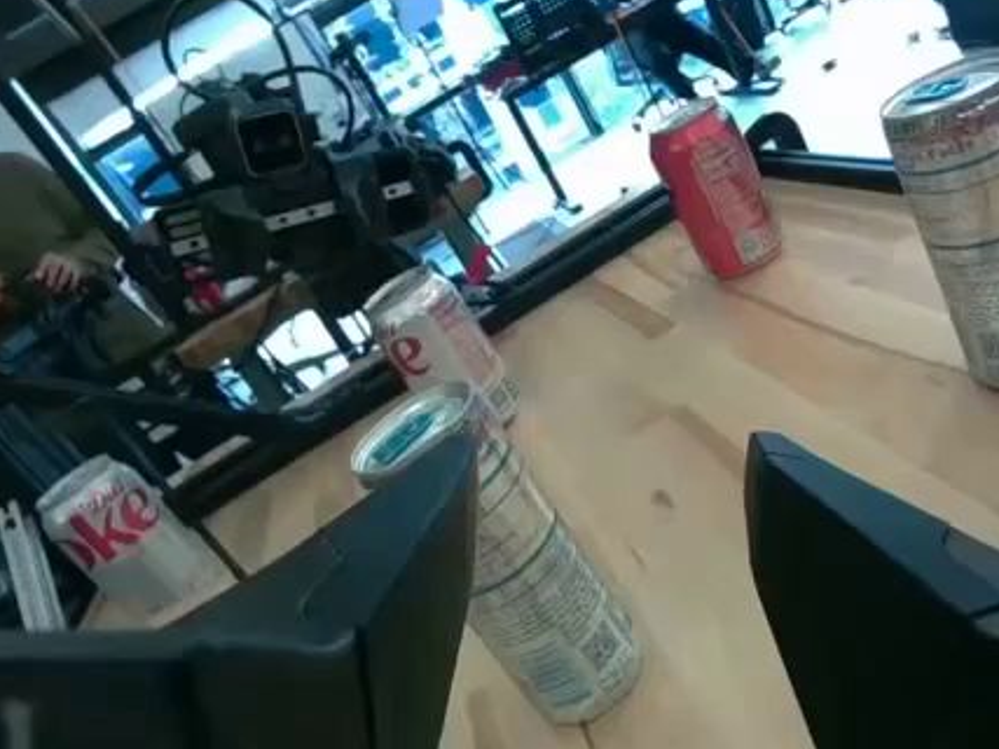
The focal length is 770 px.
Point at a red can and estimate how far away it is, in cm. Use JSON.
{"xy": [700, 150], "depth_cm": 53.3}
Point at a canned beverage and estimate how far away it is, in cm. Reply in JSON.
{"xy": [965, 134], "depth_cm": 28.1}
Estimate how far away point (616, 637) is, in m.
0.297
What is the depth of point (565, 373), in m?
0.583
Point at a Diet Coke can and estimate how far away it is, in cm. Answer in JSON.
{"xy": [148, 560], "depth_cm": 50.4}
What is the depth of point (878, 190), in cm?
58.5
